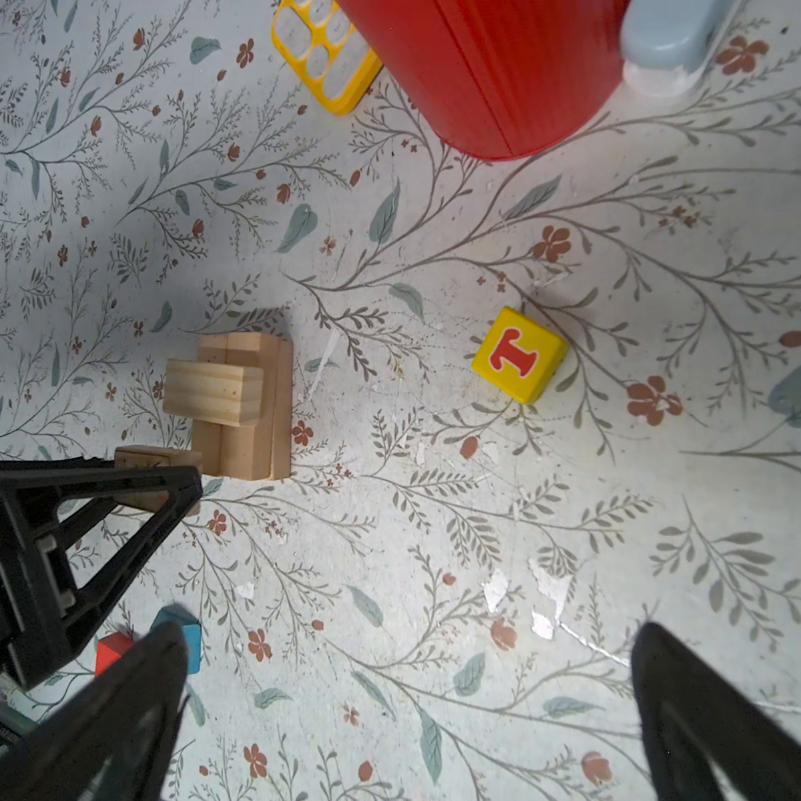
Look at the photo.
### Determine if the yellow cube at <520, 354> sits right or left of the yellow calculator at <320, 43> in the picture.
Right

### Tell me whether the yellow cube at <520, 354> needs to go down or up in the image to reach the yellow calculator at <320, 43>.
Up

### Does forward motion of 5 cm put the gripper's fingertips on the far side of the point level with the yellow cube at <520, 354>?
Nope

